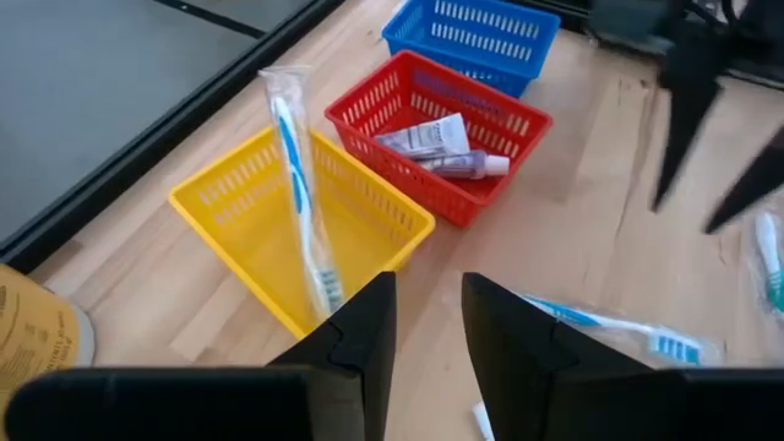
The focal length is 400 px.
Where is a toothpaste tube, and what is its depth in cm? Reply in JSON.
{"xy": [436, 139], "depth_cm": 33.7}
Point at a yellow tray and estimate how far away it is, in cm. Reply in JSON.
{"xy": [233, 201], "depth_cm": 30.6}
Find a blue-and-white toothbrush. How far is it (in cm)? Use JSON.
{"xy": [681, 348], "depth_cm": 26.1}
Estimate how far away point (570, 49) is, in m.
0.461
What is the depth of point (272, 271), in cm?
29.8
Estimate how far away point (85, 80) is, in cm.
173.1
